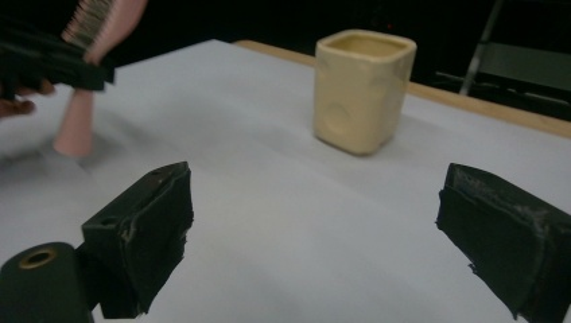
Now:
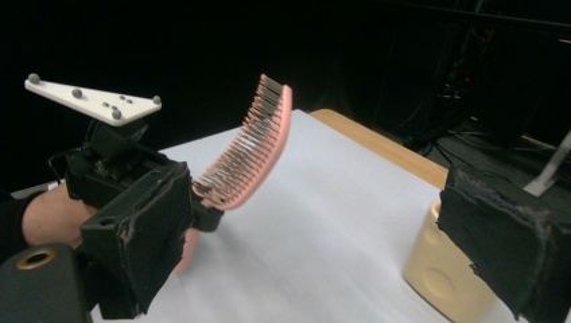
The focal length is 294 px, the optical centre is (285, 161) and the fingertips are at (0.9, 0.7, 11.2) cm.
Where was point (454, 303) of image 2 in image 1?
[351, 131]
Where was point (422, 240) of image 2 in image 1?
[317, 81]
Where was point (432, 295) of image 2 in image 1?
[335, 135]
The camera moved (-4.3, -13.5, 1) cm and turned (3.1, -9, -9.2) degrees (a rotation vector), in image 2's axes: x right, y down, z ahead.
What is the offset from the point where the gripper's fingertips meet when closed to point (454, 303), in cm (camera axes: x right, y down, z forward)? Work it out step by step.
Same point in image 1: (351, 131)
Lens distortion: small
Corrected for the turn = (351, 131) rotated by (-3.1, 9, 9.2) degrees = (404, 161)
Shift in y = 161 - 303 = -142 px
Pixels from centre = 161 - 161 = 0 px
Depth = (focal length * move down - pixels from centre * move ahead) / shift = (294 * (-13.5) - 0 * 1) / (-142) = (-3969 - 0) / (-142) = -3969 / (-142) = 28.0 cm
Right of the camera: about 16.3 cm
Down from the camera: about 13.7 cm
From the fingertips = (right, down, depth) - fingertips = (16.3, 13.7, 28.0) - (0.9, 0.7, 11.2) = (15.4, 13.0, 16.8) cm
Between the fingers? no
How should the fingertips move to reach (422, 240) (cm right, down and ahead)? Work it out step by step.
Same point in image 1: (317, 81)
Lens distortion: small
Corrected for the turn = (317, 81) rotated by (-3.1, 9, 9.2) degrees = (376, 105)
Shift in y = 105 - 240 = -135 px
Pixels from centre = 105 - 161 = -56 px
Depth = (focal length * move down - pixels from centre * move ahead) / shift = (294 * (-13.5) - (-56) * 1) / (-135) = (-3969 - (-56)) / (-135) = -3913 / (-135) = 29.0 cm
Right of the camera = (x - centre x) * depth / focal length = (422 - 285) * 29.0 / 294 = 13.5 cm
Down from the camera = (y - centre y) * depth / focal length = (240 - 161) * 29.0 / 294 = 7.8 cm
From the fingertips = (right, down, depth) - fingertips = (13.5, 7.8, 29.0) - (0.9, 0.7, 11.2) = (12.6, 7.1, 17.8) cm
Between the fingers? no
